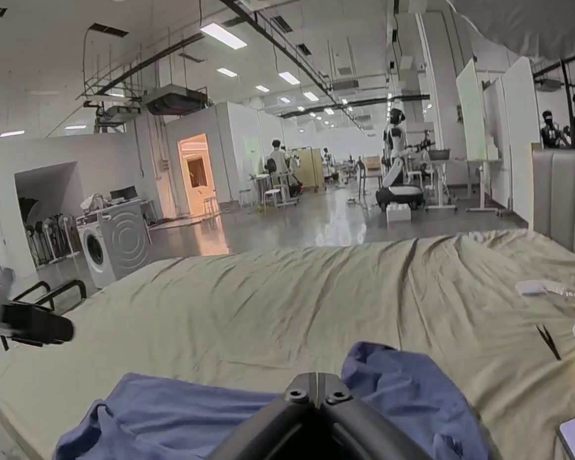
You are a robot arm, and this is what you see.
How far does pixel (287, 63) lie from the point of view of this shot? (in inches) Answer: It's about 273.2 inches away.
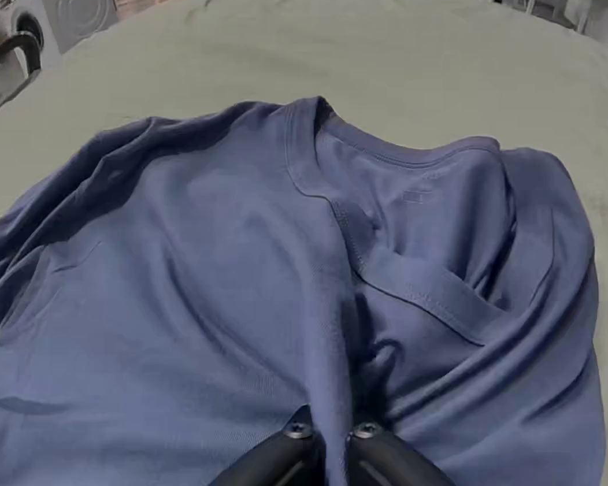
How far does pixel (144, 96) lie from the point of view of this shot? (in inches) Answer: It's about 10.3 inches away.
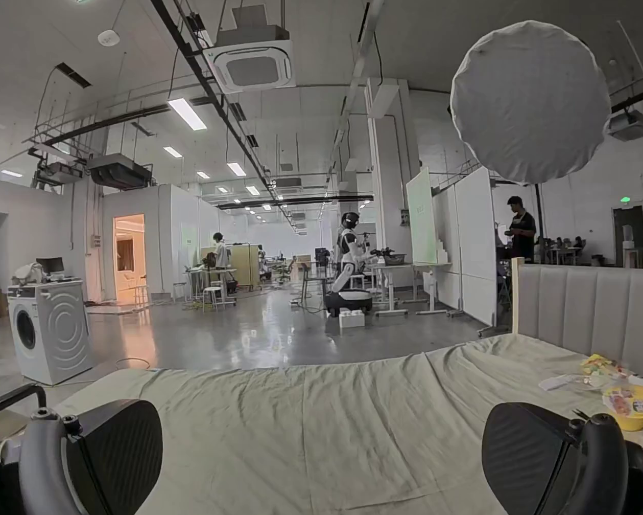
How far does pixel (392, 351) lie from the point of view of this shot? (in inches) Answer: It's about 103.4 inches away.
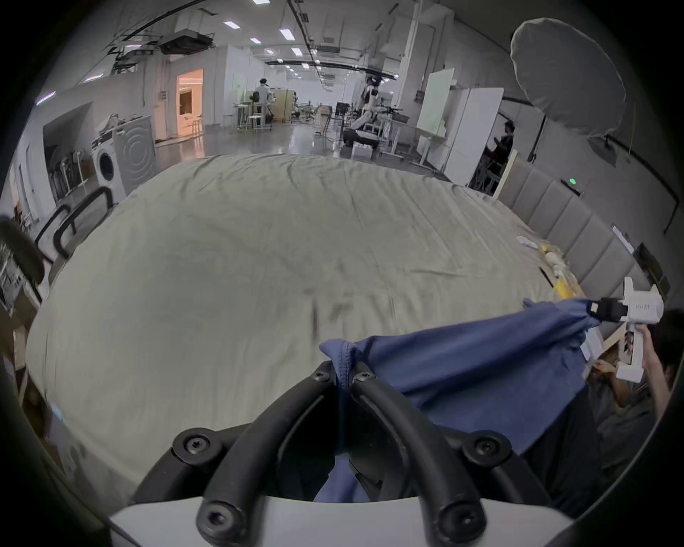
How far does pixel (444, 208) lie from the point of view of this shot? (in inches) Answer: It's about 25.2 inches away.
